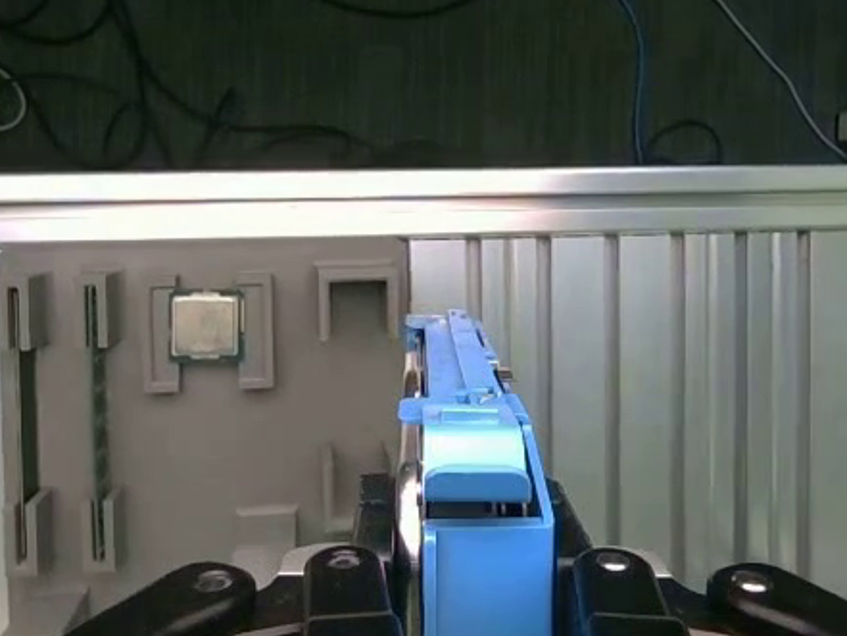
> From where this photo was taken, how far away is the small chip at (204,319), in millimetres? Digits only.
382
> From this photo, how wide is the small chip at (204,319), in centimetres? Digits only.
3.4
